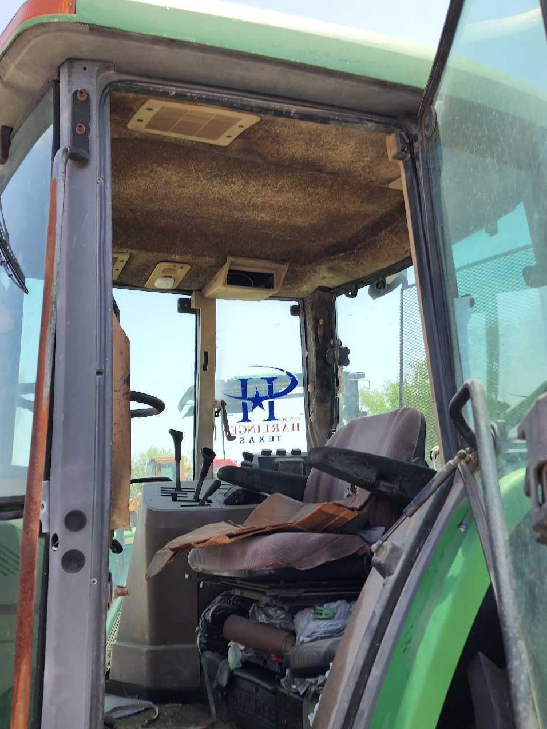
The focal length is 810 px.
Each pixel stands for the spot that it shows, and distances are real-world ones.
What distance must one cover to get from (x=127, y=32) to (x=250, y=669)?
6.09ft

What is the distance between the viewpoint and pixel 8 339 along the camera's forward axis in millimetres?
1854

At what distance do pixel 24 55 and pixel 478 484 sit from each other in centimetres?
117

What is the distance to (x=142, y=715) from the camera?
2.70 metres

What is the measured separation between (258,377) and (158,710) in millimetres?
1312

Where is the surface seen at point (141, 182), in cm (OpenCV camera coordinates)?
(-40, -56, 250)

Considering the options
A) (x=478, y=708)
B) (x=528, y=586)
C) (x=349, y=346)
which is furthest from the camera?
(x=349, y=346)

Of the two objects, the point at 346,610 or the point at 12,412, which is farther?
the point at 346,610

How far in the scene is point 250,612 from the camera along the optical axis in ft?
8.42

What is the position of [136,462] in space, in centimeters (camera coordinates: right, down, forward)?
(-59, 42, 346)

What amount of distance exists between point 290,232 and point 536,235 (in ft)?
6.11

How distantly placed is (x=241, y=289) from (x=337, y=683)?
2.03 m

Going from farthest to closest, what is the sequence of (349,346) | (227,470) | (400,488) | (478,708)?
(349,346) > (227,470) > (400,488) > (478,708)

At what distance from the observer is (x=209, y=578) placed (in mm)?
2830

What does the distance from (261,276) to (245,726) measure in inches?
67.6

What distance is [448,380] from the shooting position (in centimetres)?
169

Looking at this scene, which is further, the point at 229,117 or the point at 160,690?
the point at 160,690

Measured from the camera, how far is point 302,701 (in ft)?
6.99

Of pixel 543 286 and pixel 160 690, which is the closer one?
pixel 543 286

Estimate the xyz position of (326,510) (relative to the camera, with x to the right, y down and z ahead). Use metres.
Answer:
(0.15, 0.42, 2.29)

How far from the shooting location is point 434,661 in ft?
4.47

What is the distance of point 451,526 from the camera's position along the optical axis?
146cm

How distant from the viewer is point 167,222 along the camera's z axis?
112 inches
